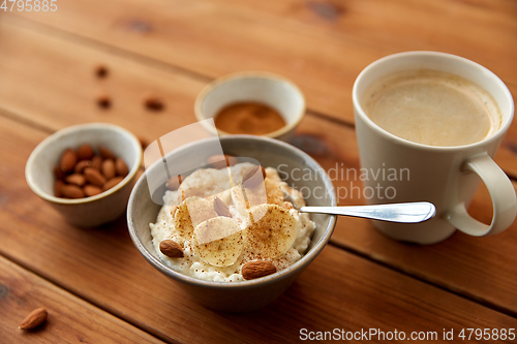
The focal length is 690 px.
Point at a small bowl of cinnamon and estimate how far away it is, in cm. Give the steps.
Pixel: (251, 105)
Edges: (195, 103), (304, 107)
Span in pixels = √((304 − 195)² + (107 − 103)²) = 109 px
Actual span ≈ 8.7 cm
Distance = focal length × actual span / span in pixels = 690 × 8.7 / 109 = 55.1 cm
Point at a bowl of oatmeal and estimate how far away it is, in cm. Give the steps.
Pixel: (235, 222)
Edges: (135, 245), (334, 197)
Span in pixels = √((334 − 135)² + (245 − 197)²) = 205 px
Actual span ≈ 12.5 cm
Distance = focal length × actual span / span in pixels = 690 × 12.5 / 205 = 42.1 cm
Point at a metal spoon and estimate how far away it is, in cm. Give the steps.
Pixel: (376, 211)
Edges: (283, 198), (435, 213)
Span in pixels = √((435 − 283)² + (213 − 198)²) = 153 px
Actual span ≈ 8.9 cm
Distance = focal length × actual span / span in pixels = 690 × 8.9 / 153 = 40.1 cm
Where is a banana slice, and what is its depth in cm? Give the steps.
Pixel: (271, 230)
Edges: (264, 257), (277, 206)
Span in pixels = √((277 − 264)² + (257 − 206)²) = 53 px
Actual span ≈ 3.2 cm
Distance = focal length × actual span / span in pixels = 690 × 3.2 / 53 = 41.7 cm
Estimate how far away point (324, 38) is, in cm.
64.4
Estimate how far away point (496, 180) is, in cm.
39.0
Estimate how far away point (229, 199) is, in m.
0.44
